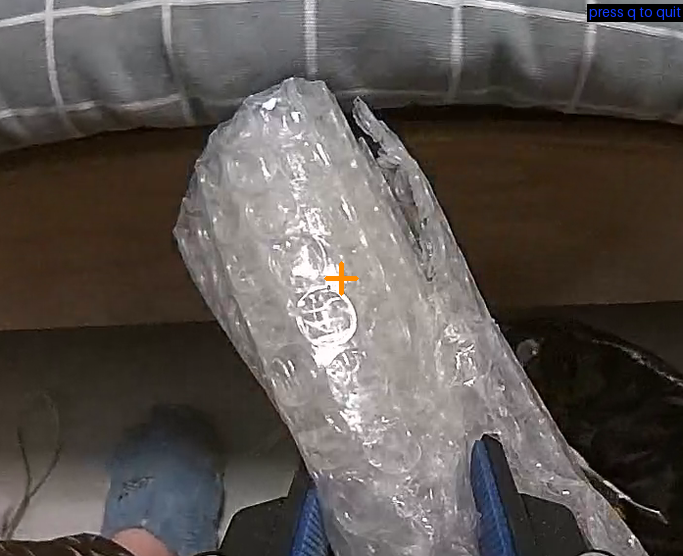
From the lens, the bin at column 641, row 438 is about thirty-nine centimetres away.
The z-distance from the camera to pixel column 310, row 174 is twelve centimetres.
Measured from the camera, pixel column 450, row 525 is ten centimetres away.
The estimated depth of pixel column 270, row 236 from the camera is eleven centimetres.
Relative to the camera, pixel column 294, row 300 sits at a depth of eleven centimetres.
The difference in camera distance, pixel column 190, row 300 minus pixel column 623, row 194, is nine centimetres.
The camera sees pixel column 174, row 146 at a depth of twenty-five centimetres.
